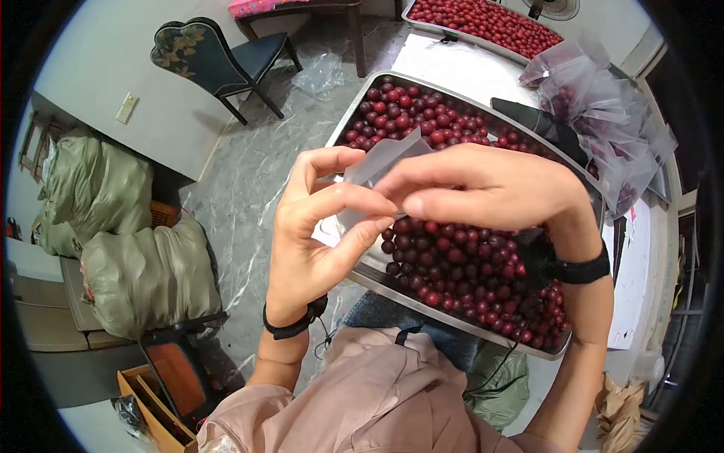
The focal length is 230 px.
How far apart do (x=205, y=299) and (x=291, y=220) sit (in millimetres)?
1442

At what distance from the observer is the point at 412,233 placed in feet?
1.15

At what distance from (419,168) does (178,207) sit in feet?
6.36

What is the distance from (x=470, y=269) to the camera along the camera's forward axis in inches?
12.85

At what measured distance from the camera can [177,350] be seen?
755mm

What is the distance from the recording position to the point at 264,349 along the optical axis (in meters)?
0.28

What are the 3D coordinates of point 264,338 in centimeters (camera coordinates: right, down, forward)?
(-13.2, 15.7, 27.2)

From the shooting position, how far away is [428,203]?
143mm

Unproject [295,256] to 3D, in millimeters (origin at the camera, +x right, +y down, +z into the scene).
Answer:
(-45, 23, 155)

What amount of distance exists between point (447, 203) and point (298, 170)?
109 mm

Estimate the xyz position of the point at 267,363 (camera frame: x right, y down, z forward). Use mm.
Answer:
(-135, 202, 272)

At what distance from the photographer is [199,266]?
1.14m

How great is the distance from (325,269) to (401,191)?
0.260 ft

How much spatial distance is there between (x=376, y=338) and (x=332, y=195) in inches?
16.77

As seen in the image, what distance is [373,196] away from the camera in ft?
0.51

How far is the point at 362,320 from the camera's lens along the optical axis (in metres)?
0.53

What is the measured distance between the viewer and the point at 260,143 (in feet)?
4.72
